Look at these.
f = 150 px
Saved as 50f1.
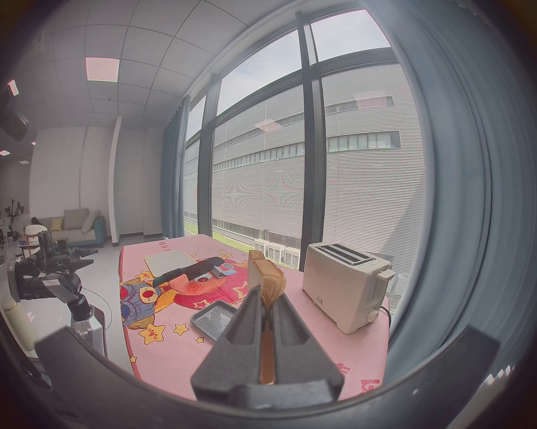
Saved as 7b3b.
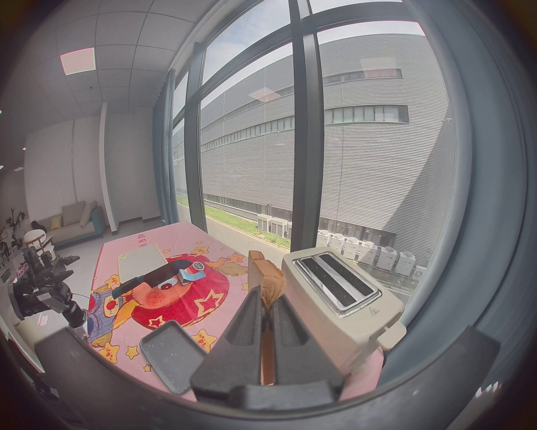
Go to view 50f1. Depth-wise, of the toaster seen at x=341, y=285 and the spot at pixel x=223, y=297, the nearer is the toaster seen at x=341, y=285.
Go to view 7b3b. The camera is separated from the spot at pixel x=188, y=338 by 22 cm.
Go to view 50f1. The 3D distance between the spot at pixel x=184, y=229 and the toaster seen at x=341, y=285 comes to 241 cm.
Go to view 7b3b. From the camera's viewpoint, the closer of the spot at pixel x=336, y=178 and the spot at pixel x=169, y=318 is the spot at pixel x=169, y=318.
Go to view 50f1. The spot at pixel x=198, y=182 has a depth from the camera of 162 cm.
